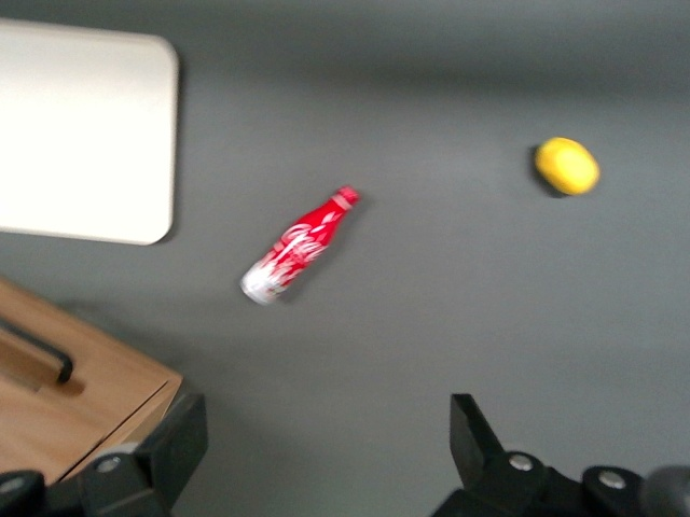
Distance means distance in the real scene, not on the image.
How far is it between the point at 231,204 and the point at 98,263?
0.213 metres

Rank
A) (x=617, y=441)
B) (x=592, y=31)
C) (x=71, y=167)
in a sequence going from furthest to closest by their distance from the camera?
(x=617, y=441), (x=71, y=167), (x=592, y=31)

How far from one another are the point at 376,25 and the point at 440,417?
0.557 m

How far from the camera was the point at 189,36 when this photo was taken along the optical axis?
1.763 feet

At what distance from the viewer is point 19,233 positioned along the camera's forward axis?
58.4 cm

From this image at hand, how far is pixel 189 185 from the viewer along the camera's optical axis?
0.570 m

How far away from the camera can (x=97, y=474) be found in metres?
0.094

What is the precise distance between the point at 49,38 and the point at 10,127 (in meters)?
0.131

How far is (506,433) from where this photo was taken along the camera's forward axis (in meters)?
0.625

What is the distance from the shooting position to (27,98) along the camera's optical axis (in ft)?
1.807

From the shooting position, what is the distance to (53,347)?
1.610ft

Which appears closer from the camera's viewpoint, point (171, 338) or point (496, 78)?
point (496, 78)

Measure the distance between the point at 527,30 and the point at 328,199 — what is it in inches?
13.34

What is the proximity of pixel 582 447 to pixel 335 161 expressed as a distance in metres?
0.567

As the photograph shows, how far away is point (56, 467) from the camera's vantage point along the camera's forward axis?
38.3cm

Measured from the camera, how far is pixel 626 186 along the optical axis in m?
0.563

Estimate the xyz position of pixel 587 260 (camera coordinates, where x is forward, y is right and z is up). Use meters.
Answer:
(0.580, 0.333, -0.001)

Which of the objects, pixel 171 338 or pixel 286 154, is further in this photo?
pixel 171 338

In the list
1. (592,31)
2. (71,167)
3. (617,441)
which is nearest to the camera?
(592,31)

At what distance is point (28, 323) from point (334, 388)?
0.419 m

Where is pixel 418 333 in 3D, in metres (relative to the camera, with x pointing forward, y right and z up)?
(0.600, 0.099, -0.107)

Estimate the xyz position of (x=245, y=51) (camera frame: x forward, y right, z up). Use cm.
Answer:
(54.0, -13.7, 27.2)

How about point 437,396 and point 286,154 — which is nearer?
point 286,154
